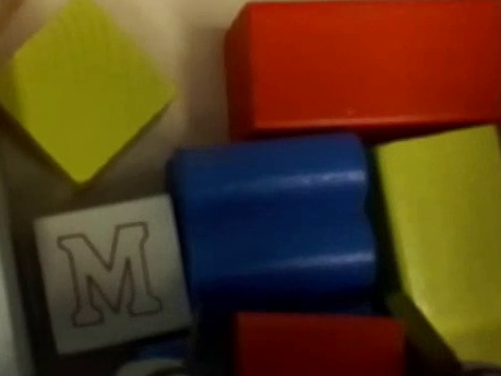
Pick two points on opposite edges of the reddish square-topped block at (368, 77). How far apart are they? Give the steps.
True size ~ 3.1 cm
Opposite edges: (366, 0), (370, 139)
Apparent size = sqrt((370 - 366)**2 + (139 - 0)**2) = 139 px
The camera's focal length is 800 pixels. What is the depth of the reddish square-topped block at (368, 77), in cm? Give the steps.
Distance from the camera = focal length * true size / apparent size = 800 * 3.1 / 139 = 17.8 cm
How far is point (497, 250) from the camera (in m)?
0.181
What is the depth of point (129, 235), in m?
0.178
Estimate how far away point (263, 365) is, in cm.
14.9
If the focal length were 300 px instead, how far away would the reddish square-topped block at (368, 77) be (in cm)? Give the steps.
Distance from the camera = focal length * true size / apparent size = 300 * 3.1 / 139 = 6.7 cm
